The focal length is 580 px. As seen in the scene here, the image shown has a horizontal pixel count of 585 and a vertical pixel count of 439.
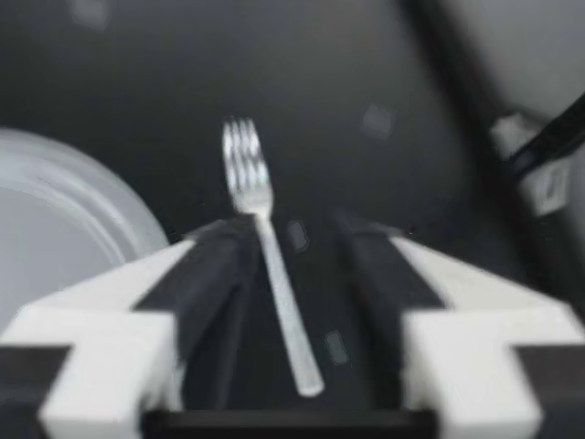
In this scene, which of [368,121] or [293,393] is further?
[368,121]

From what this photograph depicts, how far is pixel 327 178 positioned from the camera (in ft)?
1.383

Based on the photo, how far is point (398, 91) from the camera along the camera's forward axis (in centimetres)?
45.7

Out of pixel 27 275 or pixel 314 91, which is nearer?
pixel 27 275

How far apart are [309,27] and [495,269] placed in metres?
0.235

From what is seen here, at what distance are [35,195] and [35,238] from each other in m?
0.029

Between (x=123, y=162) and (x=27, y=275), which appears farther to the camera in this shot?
(x=123, y=162)

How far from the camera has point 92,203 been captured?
14.55 inches

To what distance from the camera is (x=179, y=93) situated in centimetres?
43.1

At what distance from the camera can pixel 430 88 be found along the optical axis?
46.1 centimetres

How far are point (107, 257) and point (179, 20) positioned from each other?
0.683 feet

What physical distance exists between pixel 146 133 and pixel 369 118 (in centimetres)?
16.6

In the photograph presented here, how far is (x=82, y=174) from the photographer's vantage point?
37.6 centimetres

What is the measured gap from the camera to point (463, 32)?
480 mm

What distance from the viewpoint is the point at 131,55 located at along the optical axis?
43.7 centimetres

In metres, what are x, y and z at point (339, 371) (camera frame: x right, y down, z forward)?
(0.032, 0.093, 0.376)

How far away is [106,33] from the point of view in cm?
44.2

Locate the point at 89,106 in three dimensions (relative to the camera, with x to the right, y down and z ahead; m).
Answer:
(-0.142, -0.086, 0.413)

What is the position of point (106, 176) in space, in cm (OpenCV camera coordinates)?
(-12.0, -3.4, 38.2)

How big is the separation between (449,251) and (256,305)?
5.69 inches

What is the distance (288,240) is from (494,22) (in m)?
0.268
